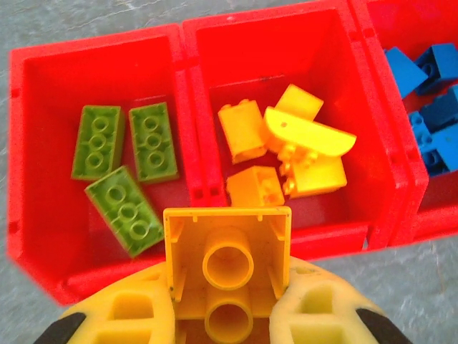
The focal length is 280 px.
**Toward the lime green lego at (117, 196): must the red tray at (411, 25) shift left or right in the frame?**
left

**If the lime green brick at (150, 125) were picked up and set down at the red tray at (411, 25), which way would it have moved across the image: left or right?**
right

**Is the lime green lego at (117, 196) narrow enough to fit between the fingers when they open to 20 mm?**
no

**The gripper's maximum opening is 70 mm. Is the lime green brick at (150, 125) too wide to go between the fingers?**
no

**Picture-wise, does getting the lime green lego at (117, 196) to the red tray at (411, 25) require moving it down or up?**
up

